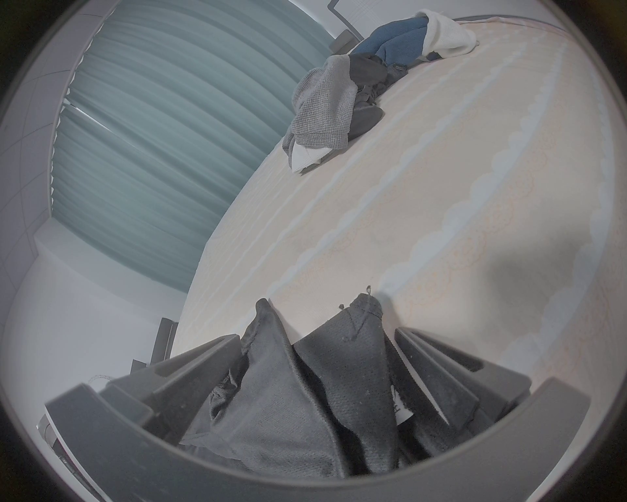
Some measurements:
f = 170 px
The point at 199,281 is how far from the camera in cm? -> Approx. 71.5 centimeters
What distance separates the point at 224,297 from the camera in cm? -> Approx. 31.4 centimeters
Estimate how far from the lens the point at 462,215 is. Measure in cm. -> Approx. 8.1 centimeters
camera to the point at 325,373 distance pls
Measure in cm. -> Approx. 8.6 centimeters
